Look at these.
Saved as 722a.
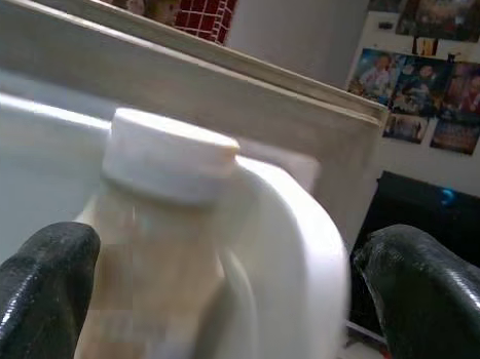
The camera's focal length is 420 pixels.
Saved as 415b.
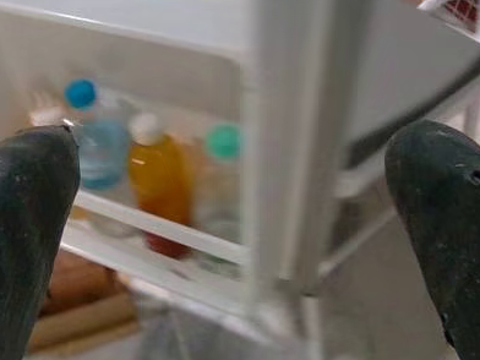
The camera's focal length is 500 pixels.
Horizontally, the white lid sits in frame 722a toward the left.
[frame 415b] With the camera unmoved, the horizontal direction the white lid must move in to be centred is right.
